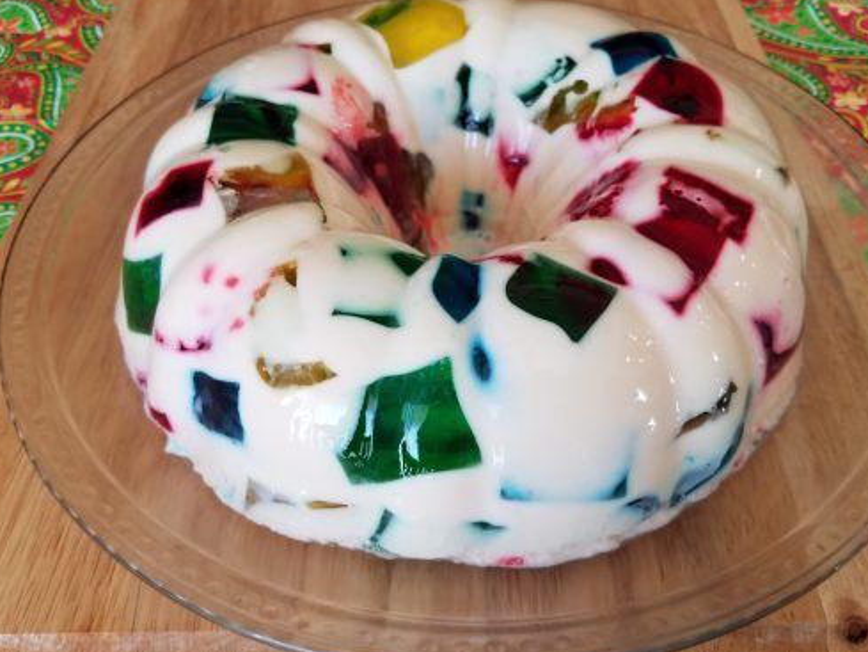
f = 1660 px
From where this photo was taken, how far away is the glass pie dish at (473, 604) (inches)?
~21.6 inches

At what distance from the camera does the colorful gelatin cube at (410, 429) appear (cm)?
~52.0 centimetres

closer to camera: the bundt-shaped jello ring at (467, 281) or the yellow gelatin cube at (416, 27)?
The bundt-shaped jello ring

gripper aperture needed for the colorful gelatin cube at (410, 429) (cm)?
~4.1 centimetres

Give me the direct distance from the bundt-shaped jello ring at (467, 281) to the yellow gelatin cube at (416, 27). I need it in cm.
~14.0 centimetres

